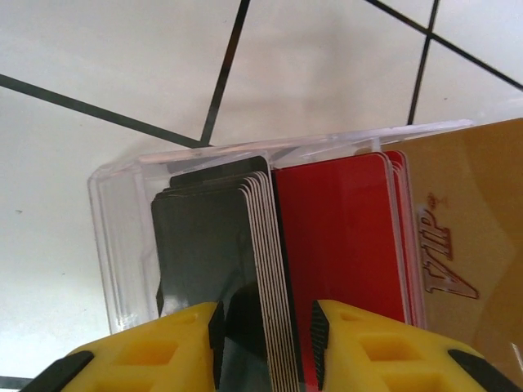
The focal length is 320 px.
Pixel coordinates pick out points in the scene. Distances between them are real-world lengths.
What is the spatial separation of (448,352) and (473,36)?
19.6 cm

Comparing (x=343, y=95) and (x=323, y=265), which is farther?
(x=343, y=95)

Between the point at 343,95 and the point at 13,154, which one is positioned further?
the point at 343,95

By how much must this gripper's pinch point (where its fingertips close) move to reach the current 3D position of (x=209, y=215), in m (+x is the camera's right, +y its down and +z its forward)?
(-0.017, -0.030, 0.004)

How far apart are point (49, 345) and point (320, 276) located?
0.101 meters

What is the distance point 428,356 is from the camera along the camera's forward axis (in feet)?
0.199

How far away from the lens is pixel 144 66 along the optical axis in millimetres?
127

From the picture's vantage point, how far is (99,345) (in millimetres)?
67

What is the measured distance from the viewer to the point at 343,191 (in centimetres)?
9.3

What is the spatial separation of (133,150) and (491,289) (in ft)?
0.419

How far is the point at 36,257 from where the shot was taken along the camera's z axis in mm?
114

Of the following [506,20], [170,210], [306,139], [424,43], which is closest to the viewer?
[170,210]

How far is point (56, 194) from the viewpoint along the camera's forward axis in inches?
4.58

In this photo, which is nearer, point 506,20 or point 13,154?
point 13,154

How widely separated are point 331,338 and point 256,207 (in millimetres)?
36

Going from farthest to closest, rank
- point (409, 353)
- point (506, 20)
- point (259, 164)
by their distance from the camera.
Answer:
point (506, 20) > point (259, 164) > point (409, 353)

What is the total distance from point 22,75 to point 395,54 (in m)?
0.167

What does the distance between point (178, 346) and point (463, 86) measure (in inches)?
7.89

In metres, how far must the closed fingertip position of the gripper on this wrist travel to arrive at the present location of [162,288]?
0.050

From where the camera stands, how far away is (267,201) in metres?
0.087

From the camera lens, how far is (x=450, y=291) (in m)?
0.097

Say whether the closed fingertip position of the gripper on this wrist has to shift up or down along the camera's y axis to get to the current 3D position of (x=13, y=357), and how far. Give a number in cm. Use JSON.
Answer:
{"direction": "down", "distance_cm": 2.1}

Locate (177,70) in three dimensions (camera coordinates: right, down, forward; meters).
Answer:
(-0.034, -0.053, 0.131)

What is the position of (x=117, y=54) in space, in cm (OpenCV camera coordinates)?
(-5.6, -5.6, 12.3)

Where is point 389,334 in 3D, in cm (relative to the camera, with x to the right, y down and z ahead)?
(2.8, 2.9, 6.9)

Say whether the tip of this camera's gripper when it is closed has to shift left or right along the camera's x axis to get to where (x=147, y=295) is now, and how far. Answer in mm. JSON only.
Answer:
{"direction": "left", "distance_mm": 47}

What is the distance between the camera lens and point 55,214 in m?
0.116
